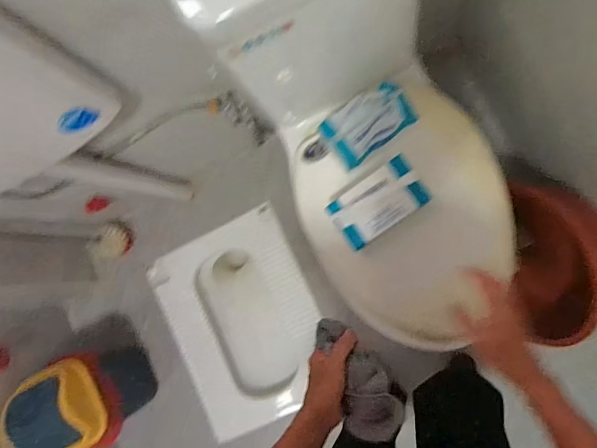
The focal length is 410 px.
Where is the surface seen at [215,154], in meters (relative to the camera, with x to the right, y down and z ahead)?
(-0.243, -0.205, 1.249)

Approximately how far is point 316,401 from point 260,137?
0.75 metres

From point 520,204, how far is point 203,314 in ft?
3.08

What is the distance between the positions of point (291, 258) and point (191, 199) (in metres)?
0.35

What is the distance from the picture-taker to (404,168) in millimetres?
650

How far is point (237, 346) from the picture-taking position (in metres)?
1.25

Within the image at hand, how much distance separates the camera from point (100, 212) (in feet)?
3.83

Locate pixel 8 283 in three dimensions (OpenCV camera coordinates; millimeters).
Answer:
(-723, 150, 1099)

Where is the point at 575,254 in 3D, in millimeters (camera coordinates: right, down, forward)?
(572, 62, 813)

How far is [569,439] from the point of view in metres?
0.38

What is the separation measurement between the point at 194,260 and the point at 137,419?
0.47m

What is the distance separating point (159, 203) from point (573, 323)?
1086 millimetres

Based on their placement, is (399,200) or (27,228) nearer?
(399,200)

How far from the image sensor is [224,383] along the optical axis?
1.28 meters

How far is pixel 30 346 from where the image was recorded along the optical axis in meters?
1.22

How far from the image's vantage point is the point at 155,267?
4.321ft

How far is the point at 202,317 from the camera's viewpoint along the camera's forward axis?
4.214 feet

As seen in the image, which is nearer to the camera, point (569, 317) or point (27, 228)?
point (569, 317)

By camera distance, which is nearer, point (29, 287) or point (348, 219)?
point (348, 219)

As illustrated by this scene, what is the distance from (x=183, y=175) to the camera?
122.9cm

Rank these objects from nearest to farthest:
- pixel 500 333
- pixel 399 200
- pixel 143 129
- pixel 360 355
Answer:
pixel 500 333 → pixel 360 355 → pixel 399 200 → pixel 143 129

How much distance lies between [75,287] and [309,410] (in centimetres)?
105.0

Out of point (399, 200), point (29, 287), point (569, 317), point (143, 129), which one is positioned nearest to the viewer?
point (399, 200)
